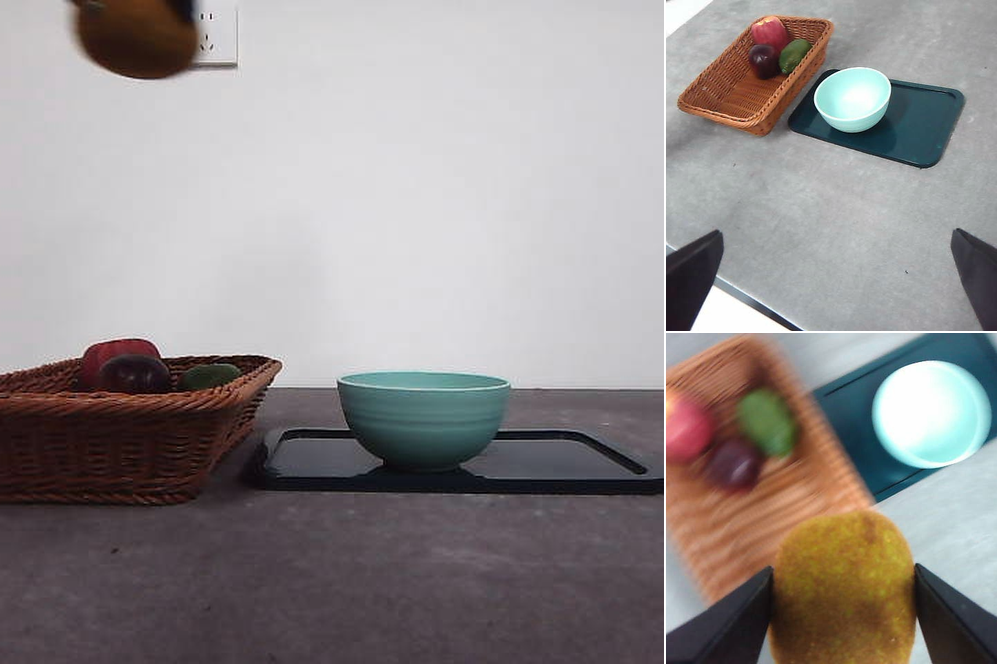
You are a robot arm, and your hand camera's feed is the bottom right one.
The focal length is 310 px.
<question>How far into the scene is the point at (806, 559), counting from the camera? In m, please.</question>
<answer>0.109</answer>
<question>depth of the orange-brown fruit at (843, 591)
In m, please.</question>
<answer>0.103</answer>
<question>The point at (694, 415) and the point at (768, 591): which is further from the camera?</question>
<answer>point at (694, 415)</answer>
